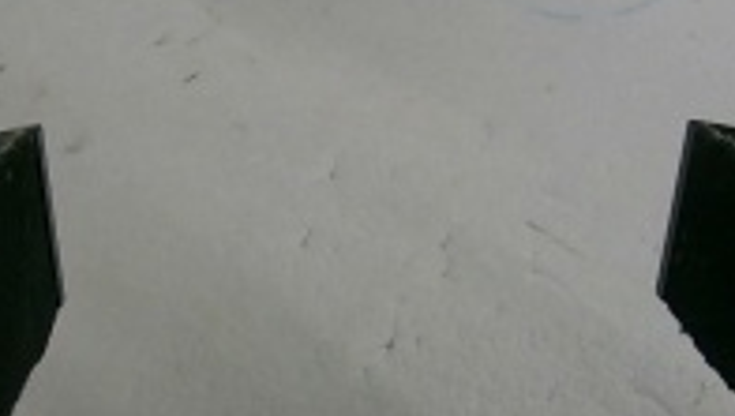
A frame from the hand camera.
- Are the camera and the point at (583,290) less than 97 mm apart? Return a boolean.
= False
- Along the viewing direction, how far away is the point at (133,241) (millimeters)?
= 158
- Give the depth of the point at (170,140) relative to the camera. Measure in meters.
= 0.175
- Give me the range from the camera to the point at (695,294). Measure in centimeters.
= 10.8
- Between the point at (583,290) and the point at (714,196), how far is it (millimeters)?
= 65
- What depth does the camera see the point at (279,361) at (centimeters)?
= 14.7
